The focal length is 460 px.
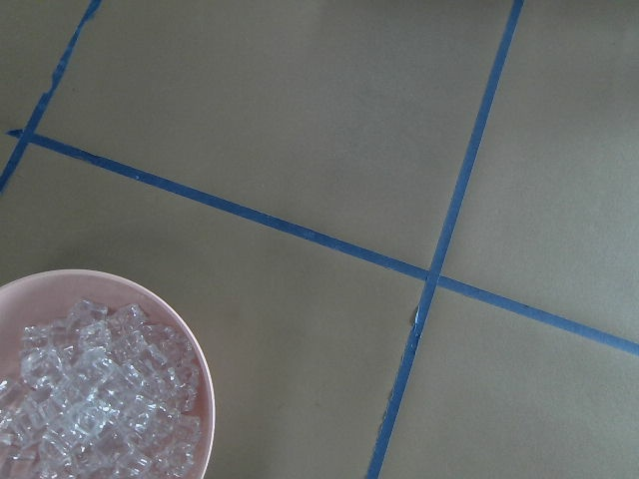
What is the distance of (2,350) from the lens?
358mm

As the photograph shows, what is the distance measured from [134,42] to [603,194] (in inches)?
19.20

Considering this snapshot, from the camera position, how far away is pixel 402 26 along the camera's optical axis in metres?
0.475

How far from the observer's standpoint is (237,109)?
450 millimetres

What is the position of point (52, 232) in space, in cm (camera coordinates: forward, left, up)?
(42.1, 24.5, 0.5)

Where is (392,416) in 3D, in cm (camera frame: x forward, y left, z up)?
(40.5, -6.4, -15.7)

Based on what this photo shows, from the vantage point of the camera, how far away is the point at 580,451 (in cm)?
40.6

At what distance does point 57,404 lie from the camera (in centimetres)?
35.0

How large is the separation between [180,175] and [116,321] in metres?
0.147

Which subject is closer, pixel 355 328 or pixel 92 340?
pixel 92 340

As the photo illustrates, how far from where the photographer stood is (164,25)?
46.4 centimetres

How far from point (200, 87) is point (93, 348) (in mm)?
260

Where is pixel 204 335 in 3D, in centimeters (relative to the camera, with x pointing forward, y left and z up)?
(41.0, 10.3, -8.7)

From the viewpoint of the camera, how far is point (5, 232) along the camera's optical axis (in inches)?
16.51

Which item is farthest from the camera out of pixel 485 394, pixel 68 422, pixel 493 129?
pixel 493 129

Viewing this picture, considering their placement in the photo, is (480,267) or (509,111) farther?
(509,111)

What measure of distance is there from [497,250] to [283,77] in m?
0.269

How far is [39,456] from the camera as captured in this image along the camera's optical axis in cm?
34.4

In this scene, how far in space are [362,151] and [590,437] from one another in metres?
0.332

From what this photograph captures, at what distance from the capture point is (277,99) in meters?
0.454

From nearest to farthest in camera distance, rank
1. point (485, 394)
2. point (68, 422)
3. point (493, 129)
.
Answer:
point (68, 422), point (485, 394), point (493, 129)

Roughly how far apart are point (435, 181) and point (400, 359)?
0.172 metres
